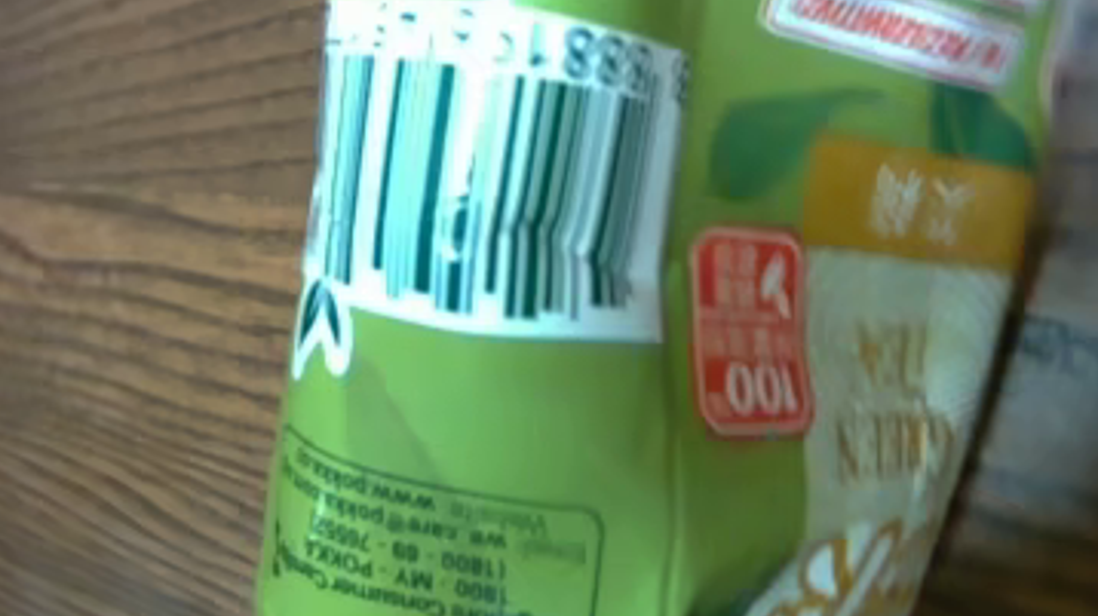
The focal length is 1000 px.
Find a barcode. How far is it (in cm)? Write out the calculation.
Location: (495, 148)
Edges: (319, 153), (667, 187)
Apparent span = √((667 - 319)² + (187 - 153)²) = 350 px
Actual span ≈ 2.6 cm
Distance = focal length · actual span / apparent span = 1000 · 2.6 / 350 = 7.4 cm
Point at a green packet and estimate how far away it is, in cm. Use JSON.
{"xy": [688, 62], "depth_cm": 7.6}
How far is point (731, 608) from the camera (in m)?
0.083
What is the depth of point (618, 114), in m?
0.070
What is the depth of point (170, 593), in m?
0.185
